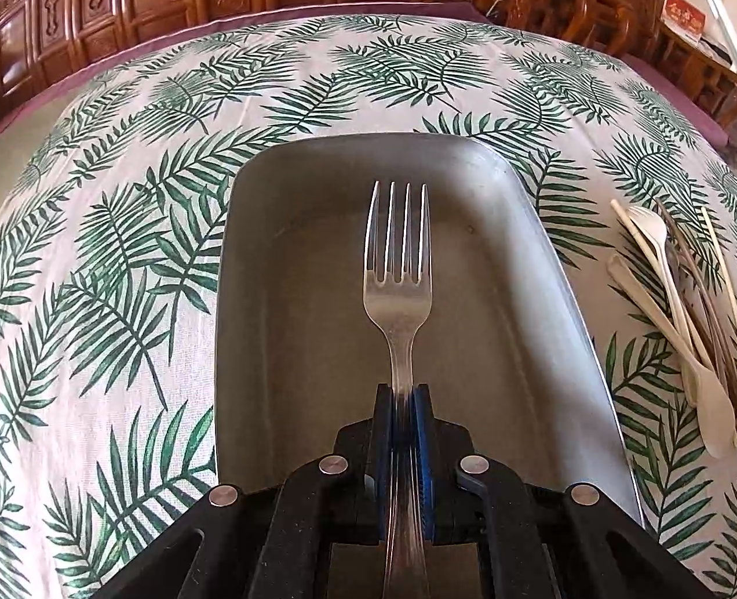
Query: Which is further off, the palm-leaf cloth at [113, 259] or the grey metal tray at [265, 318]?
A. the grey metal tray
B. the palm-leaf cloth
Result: B
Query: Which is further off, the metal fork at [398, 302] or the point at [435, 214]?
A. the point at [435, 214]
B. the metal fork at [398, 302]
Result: A
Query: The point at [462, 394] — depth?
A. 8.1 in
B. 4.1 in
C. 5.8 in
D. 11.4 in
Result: C
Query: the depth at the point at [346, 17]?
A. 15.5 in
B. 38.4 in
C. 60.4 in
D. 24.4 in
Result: A
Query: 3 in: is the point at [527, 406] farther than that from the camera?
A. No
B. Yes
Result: B
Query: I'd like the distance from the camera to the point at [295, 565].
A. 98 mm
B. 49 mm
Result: B
